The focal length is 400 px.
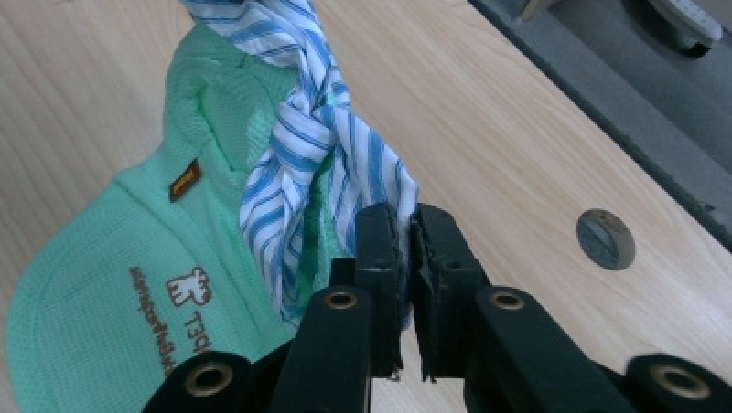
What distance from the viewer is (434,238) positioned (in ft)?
0.269

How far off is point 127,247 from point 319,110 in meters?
0.179

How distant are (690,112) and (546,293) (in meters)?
1.318

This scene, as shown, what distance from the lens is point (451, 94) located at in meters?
0.325

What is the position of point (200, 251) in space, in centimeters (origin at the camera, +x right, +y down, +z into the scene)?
(-9.5, 2.6, 22.7)

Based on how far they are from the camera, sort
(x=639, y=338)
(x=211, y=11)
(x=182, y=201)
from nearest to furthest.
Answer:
(x=211, y=11)
(x=182, y=201)
(x=639, y=338)

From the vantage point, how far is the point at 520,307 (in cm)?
6.7

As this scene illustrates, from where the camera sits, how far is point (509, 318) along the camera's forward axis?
6.3cm

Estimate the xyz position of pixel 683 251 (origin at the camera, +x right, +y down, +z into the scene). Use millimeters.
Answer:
(244, 35, 303)

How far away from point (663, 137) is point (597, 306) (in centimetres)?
114.2

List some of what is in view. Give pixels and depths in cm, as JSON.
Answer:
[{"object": "knot", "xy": [301, 130], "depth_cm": 9.9}]

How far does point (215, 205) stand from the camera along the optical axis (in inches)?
8.72

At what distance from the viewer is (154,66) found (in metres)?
0.282

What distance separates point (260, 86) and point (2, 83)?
234 mm

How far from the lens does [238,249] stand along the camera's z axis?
0.220 m

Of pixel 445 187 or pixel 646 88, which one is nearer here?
pixel 445 187

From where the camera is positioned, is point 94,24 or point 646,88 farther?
point 646,88

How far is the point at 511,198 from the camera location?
0.293 m
